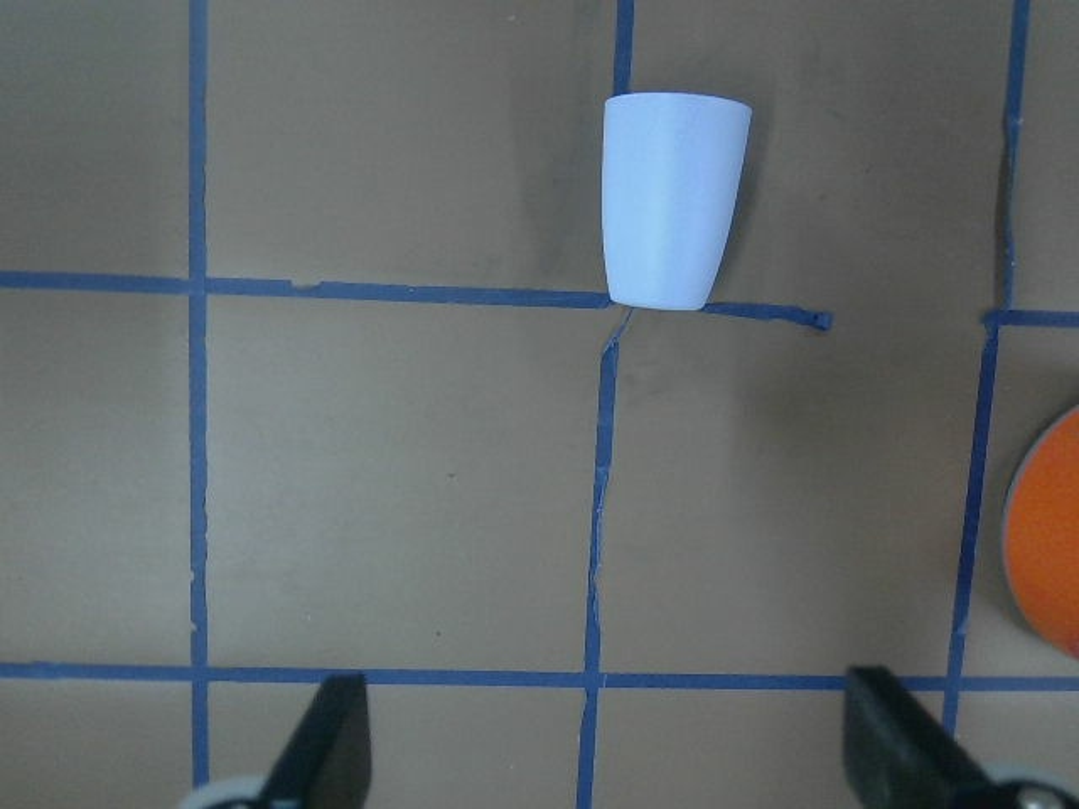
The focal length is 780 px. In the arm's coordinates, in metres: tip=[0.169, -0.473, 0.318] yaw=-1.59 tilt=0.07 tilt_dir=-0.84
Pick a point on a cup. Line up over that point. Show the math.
Cup: at (671, 144)
Going straight down, the gripper lands at: (539, 474)
Offset right in the image ~ 0.067 m
Offset up in the image ~ 0.174 m
Image right, in the arm's axes = (cos(yaw), sin(yaw)) = (cos(-1.59), sin(-1.59)) = (-0.019, -1.000)
Image up, in the arm's axes = (-sin(yaw), cos(yaw)) = (1.000, -0.019)
Move = offset right * image right + offset up * image up = 0.067 * (-0.019, -1.000) + 0.174 * (1.000, -0.019) = (0.173, -0.070) m
Goal = tip + move = (0.169, -0.473) + (0.173, -0.070) = (0.342, -0.543) m
Distance to move = sqrt(0.173**2 + (-0.070)**2) = 0.187 m
Already lined up (within 0.02 m)? 0.187 >= 0.02, so no
